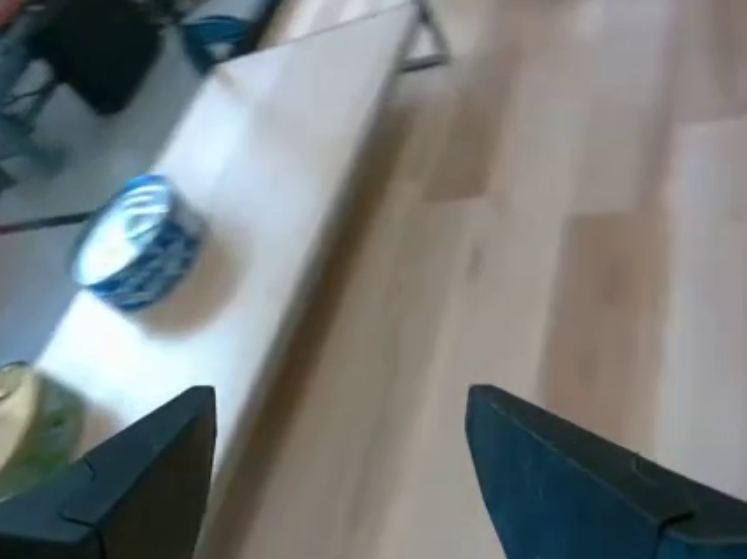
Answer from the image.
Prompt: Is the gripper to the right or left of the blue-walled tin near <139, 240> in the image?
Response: right

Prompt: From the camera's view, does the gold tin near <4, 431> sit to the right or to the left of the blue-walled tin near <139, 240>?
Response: left

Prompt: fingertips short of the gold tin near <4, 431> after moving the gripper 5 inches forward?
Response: yes

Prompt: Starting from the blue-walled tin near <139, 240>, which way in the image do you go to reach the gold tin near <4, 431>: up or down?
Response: down

